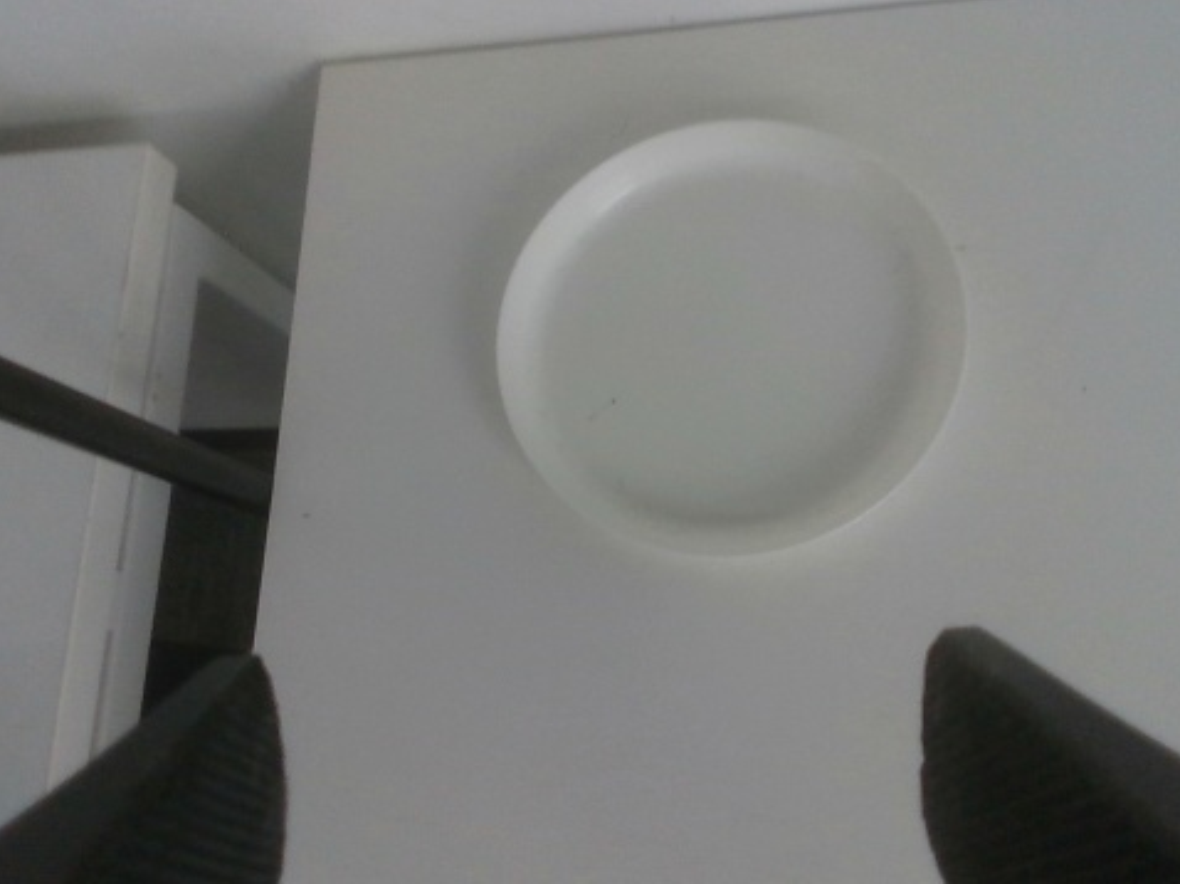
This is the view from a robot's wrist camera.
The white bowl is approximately nineteen centimetres in width.
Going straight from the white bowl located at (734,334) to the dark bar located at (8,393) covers twenty-seven centimetres.
